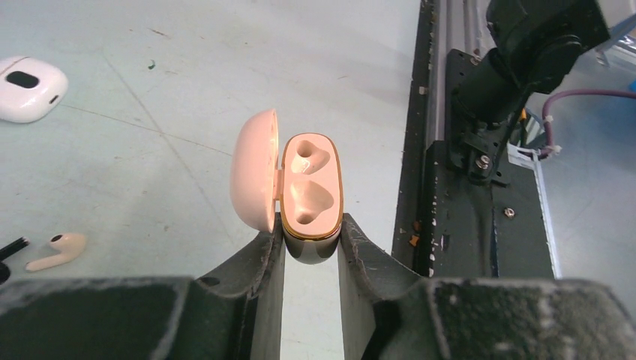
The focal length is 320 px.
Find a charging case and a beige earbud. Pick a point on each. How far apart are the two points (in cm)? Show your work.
Charging case: at (303, 184), depth: about 11.9 cm
Beige earbud: at (69, 243), depth: about 19.4 cm
Offset in the image plane: about 15.1 cm
Depth offset = 19.4 - 11.9 = 7.5 cm
Distance = sqrt(offset in the image plane^2 + depth offset^2) = sqrt(15.1^2 + 7.5^2) = 16.9 cm
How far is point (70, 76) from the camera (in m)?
0.267
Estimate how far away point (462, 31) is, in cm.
47.8
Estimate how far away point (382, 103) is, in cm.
35.0
